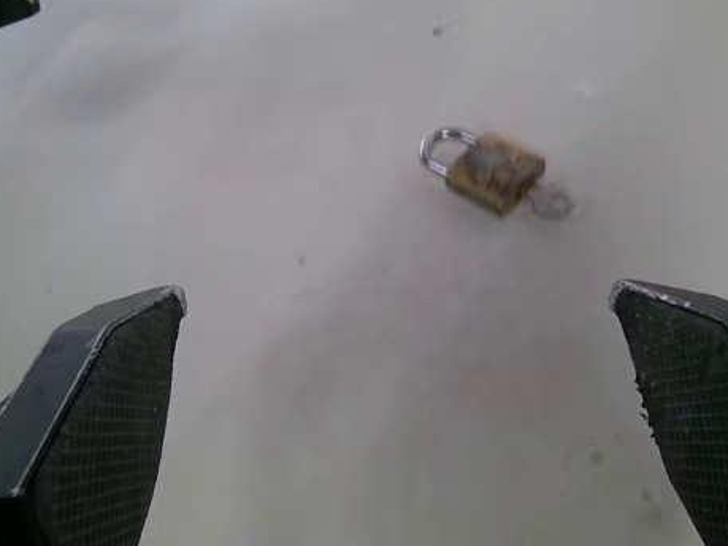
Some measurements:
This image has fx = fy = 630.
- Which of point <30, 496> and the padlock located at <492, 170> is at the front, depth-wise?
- point <30, 496>
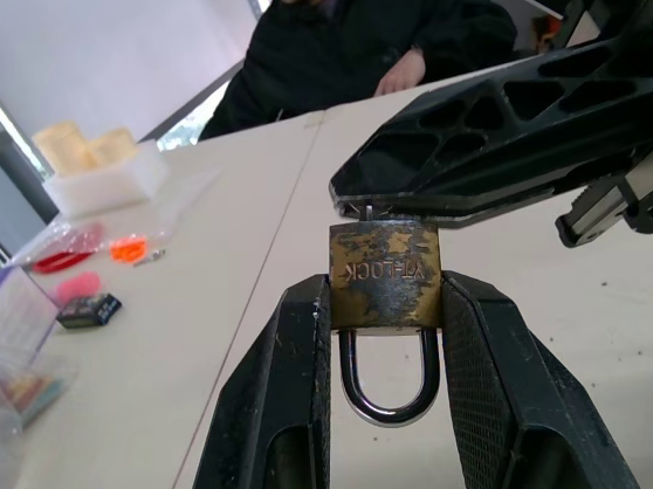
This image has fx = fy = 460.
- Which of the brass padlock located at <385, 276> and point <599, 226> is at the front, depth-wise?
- the brass padlock located at <385, 276>
